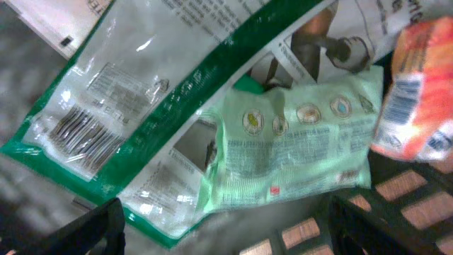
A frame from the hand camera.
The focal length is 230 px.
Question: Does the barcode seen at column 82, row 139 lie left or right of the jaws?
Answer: Left

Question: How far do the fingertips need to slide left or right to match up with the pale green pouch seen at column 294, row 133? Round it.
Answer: Right 4 cm

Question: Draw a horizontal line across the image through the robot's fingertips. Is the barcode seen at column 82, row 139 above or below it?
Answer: Above

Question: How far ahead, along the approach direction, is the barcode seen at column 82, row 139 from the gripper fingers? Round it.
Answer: 5 cm

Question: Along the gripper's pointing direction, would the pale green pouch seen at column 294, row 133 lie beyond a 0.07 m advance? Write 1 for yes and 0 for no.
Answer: 0

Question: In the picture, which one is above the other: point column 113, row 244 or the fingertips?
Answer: The fingertips

